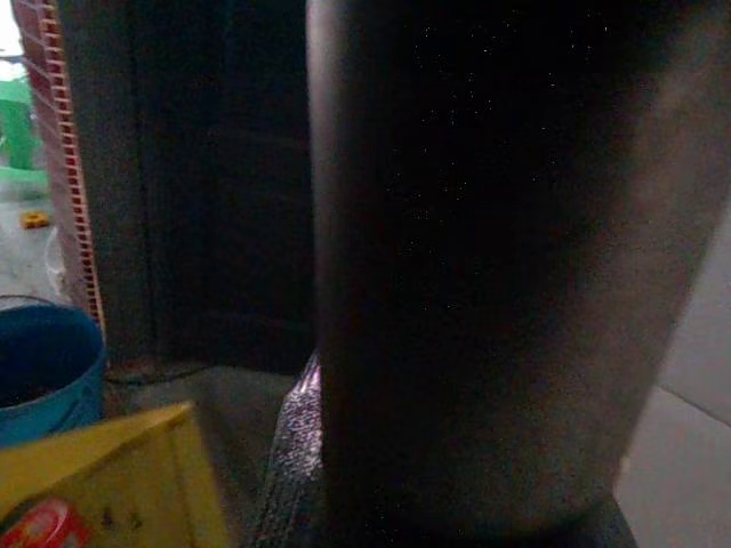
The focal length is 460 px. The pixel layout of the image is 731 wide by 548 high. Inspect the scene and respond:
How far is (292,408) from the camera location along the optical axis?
0.230 feet

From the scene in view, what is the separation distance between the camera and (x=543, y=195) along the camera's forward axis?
4.5 cm

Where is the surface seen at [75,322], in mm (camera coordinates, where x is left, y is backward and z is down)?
(486, -772, 93)

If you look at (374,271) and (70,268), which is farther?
(70,268)

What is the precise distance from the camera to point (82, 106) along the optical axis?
72.2 centimetres

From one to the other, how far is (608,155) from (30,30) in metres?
0.857

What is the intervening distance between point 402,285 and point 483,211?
0.50 inches

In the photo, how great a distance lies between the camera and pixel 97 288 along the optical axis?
2.862 ft

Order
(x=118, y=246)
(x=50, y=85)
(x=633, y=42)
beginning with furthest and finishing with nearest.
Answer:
1. (x=118, y=246)
2. (x=50, y=85)
3. (x=633, y=42)

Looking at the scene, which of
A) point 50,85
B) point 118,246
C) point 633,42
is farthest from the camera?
point 118,246

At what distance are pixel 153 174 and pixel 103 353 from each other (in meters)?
0.311

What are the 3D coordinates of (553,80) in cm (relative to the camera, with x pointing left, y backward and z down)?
(-1.7, -4.1, -1.7)

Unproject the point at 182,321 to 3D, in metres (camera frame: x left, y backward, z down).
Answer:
(0.382, -0.962, 0.113)

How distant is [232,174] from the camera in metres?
0.798

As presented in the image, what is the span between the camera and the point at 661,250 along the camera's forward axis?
0.167 ft

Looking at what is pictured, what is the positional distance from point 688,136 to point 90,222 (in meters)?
0.917

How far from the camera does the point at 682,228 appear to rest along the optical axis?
0.167 ft

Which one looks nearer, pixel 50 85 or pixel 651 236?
pixel 651 236

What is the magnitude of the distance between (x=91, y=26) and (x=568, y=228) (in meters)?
0.818

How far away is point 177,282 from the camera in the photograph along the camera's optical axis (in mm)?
911

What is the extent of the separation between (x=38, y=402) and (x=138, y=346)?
340mm

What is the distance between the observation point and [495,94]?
4.3 cm
